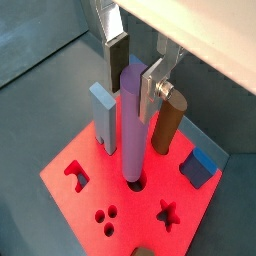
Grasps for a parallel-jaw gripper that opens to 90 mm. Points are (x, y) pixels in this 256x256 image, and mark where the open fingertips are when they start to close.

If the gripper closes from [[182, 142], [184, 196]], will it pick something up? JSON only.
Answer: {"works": false, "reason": "blocked"}

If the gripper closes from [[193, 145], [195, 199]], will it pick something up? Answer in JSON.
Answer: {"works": true}

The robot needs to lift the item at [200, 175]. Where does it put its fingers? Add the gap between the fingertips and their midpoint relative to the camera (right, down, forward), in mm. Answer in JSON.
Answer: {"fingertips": [[179, 163], [212, 178]], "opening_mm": 56, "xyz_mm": [117, 54, 258]}

